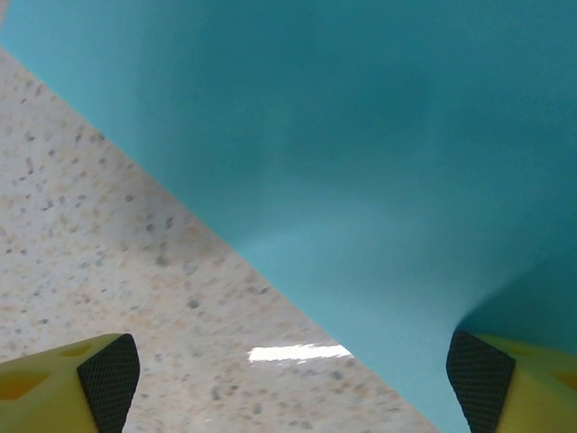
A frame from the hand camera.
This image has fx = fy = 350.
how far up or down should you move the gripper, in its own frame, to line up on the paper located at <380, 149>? Up by 0.050 m
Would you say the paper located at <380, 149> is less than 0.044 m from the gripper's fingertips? No
